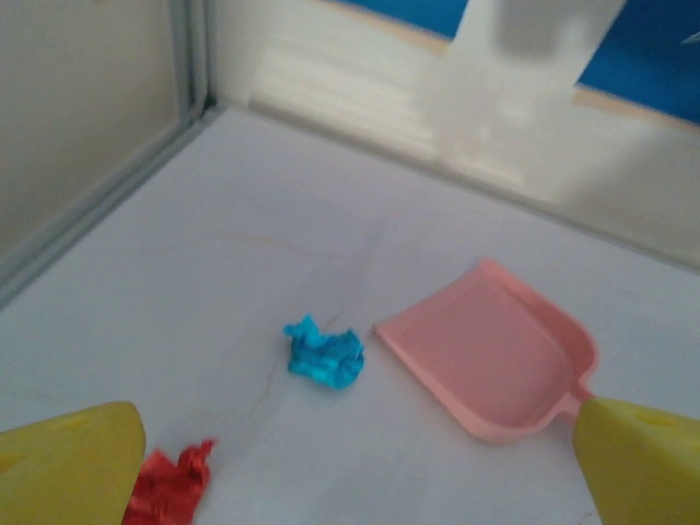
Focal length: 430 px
Tapping the red scrap at x=171, y=486 on its right side as the camera sees it: will that move the red scrap at x=171, y=486 away from the pink dustpan?
=> yes
In the camera image, the blue scrap at x=325, y=351 is present on which side of the pink dustpan: left or right?
=> left
Suppose a cable pulls the red scrap at x=171, y=486 and the pink dustpan toward the lens at the same speed. Does the pink dustpan arrive first?
=> no
Someone behind the camera has a finger on the blue scrap at x=325, y=351. Should I tell them to slide it left or right to reach the red scrap at x=171, y=486?
=> left
Raising the minimum range of a depth filter until one of the pink dustpan or the red scrap at x=171, y=486 is dropped, which goes first?
=> the red scrap
If you spun the picture half a turn, which of the red scrap at x=171, y=486 or the pink dustpan would sit lower in the frame?
=> the pink dustpan
